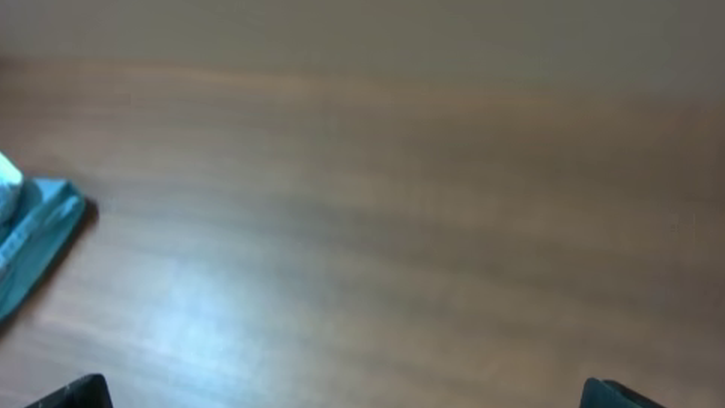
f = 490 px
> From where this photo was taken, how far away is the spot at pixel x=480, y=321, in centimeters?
41
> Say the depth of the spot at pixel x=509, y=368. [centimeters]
38
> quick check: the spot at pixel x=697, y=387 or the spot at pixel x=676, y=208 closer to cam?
spot at pixel x=697, y=387
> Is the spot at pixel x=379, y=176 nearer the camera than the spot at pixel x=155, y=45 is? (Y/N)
Y
